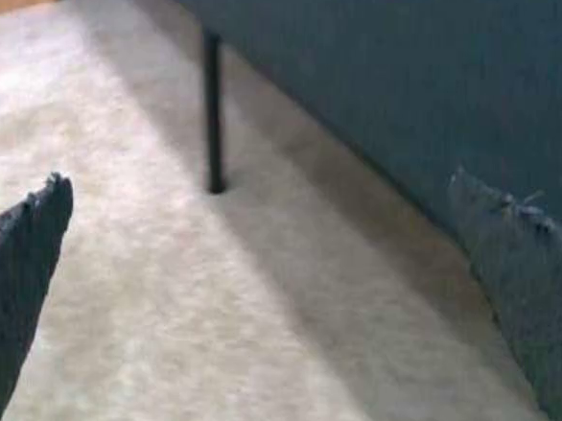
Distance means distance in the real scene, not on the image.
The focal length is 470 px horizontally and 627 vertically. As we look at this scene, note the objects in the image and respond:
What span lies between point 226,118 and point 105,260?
27.5cm

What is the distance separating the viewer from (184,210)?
0.57m

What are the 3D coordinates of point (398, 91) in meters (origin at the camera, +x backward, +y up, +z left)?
(-0.274, 0.051, -0.066)

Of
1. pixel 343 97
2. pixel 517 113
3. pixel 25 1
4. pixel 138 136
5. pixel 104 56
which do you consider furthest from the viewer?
pixel 25 1

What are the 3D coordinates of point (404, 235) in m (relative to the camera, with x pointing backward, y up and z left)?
(-0.555, -0.020, -0.138)

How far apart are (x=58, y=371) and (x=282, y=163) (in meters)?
0.35

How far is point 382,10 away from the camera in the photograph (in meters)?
0.27

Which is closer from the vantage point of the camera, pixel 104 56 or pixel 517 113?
pixel 517 113

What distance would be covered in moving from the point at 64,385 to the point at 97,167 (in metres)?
0.28

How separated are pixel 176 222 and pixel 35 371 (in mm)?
203

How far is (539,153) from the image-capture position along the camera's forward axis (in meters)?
0.22

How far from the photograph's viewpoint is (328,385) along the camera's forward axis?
1.392 ft

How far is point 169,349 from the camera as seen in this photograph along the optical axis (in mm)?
440

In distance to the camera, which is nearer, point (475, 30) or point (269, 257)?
point (475, 30)

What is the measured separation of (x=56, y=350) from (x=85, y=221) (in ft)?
0.50

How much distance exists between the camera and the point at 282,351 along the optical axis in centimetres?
44.5

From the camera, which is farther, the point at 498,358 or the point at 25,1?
the point at 25,1

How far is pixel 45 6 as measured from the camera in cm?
103.0

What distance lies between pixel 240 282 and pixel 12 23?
80.1 cm

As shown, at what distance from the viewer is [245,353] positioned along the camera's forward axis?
44.3 cm

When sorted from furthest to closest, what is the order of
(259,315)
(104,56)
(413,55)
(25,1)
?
(25,1), (104,56), (259,315), (413,55)

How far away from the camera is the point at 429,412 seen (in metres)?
0.41

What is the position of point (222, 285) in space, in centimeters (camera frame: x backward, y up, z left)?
(-49.7, -5.9, 6.3)
